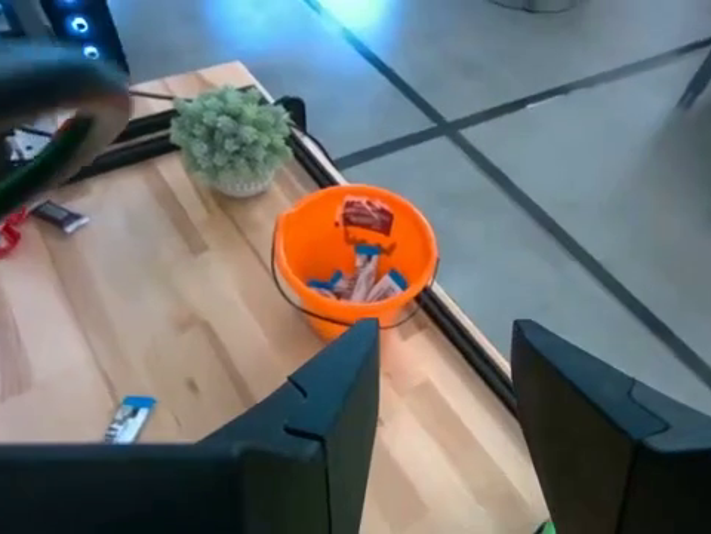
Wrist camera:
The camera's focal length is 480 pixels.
With the gripper camera view in mind, would the fuzzy potted plant be wider than 0.2 meters? (Y/N) Answer: N
With respect to the orange basket at (351, 267), what is the relative position of the fuzzy potted plant at (231, 137) along the camera's left/right, up/down and forward/back axes? Answer: 0.149 meters to the left, 0.162 meters up and 0.009 meters back
